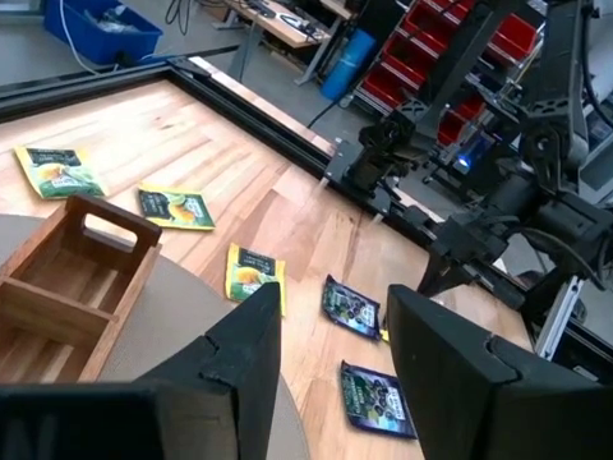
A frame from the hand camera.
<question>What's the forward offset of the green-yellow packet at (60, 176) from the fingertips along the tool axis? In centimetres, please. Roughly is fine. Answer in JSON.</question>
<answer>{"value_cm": 28}</answer>
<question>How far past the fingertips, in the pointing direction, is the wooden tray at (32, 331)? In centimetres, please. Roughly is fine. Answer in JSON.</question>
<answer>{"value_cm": 13}</answer>
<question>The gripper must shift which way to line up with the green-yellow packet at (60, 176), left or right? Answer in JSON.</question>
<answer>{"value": "left"}</answer>
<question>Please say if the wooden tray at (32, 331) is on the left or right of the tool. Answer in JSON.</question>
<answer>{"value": "left"}</answer>
